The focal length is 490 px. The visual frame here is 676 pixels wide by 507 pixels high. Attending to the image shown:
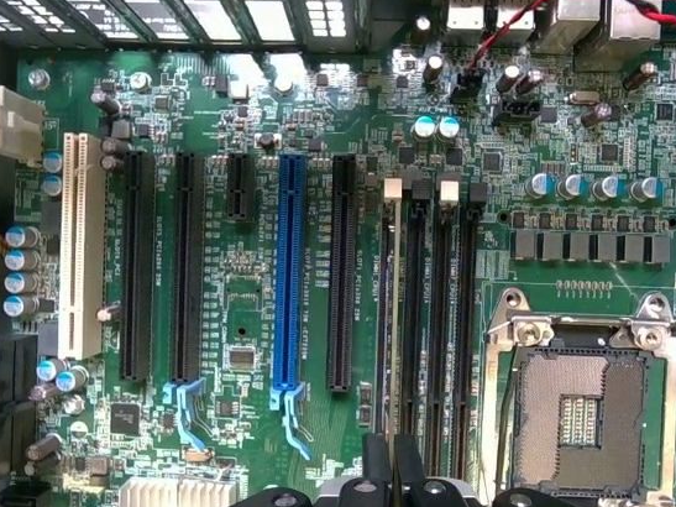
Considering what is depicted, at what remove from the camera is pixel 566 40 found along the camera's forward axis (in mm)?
178

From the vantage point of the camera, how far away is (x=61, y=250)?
186 mm

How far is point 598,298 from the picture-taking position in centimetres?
18.7

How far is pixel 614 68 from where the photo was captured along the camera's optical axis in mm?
186

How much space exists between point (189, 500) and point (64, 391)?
6.7cm

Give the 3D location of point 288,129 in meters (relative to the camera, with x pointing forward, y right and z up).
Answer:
(0.196, -0.020, 0.050)

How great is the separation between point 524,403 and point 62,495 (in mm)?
192

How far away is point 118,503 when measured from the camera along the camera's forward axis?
19.7cm

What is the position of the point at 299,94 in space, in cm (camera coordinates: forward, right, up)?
(19.7, -1.5, 6.4)

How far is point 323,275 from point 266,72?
85 millimetres

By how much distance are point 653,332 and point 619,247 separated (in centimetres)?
3.5

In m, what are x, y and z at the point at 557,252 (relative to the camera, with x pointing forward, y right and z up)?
(0.184, 0.085, 0.000)

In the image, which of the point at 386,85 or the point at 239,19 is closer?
the point at 239,19

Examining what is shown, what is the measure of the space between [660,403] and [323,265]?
0.144 m

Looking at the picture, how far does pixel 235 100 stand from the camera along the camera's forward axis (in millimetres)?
198

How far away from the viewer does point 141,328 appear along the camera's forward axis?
0.193 metres

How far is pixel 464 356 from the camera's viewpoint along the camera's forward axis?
18.9 cm

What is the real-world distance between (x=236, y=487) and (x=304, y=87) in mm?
164

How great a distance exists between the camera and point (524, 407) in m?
0.187

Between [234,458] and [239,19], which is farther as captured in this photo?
[234,458]
